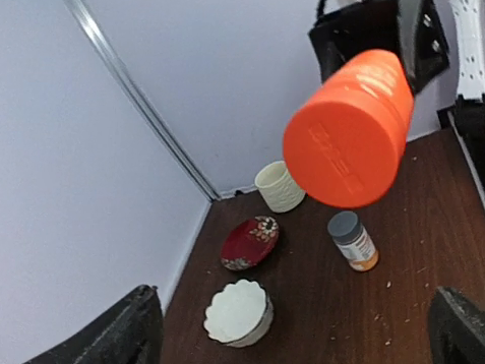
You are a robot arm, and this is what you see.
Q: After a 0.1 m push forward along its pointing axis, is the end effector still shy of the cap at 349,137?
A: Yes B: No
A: B
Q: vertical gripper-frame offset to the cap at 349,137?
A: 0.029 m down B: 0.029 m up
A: B
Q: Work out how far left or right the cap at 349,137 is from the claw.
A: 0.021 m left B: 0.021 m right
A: B
